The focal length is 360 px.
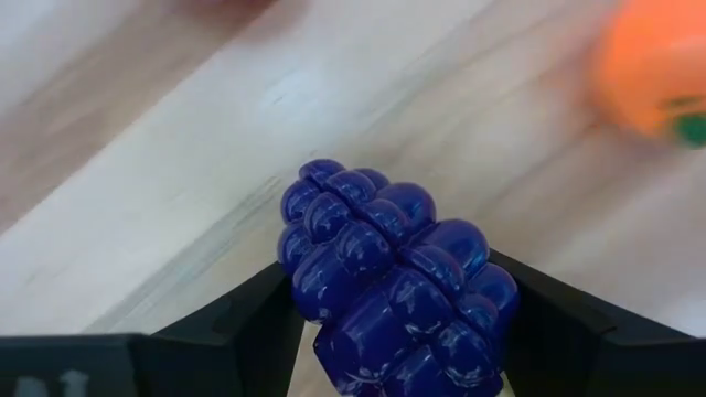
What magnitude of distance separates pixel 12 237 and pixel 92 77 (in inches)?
2.58

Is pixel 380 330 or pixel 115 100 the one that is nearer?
pixel 380 330

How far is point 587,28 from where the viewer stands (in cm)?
12.1

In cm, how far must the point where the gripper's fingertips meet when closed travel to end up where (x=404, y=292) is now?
4.1

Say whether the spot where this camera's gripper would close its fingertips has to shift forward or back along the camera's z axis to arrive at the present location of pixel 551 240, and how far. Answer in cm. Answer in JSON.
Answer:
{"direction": "forward", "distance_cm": 2.1}

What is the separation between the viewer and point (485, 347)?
0.068 m

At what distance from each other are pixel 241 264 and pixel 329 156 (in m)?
0.051

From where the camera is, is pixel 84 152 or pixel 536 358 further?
pixel 84 152

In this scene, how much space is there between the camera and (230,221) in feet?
0.422

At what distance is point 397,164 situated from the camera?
0.126 meters

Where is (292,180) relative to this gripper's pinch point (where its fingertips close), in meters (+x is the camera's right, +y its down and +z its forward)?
(-0.033, -0.027, 0.017)

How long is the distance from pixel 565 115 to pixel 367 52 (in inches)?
2.86

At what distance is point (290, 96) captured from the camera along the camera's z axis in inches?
4.84

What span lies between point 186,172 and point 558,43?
13.7 cm

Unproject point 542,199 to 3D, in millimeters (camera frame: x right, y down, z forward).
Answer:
(67, -1, 129)

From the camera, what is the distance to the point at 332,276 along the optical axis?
72 millimetres

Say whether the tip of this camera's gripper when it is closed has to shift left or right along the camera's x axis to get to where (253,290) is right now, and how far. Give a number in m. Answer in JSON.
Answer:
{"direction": "left", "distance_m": 0.032}

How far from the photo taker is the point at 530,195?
12.9 cm

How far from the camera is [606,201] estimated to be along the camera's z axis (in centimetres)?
12.9

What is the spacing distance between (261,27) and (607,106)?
123 millimetres

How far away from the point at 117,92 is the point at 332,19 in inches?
3.07

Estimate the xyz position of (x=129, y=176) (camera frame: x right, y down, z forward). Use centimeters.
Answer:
(-8.1, -0.9, 12.6)

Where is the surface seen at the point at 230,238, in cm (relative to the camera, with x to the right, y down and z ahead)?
(-4.6, 1.3, 12.9)

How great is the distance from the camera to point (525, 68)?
4.82 inches

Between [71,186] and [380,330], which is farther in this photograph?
[71,186]
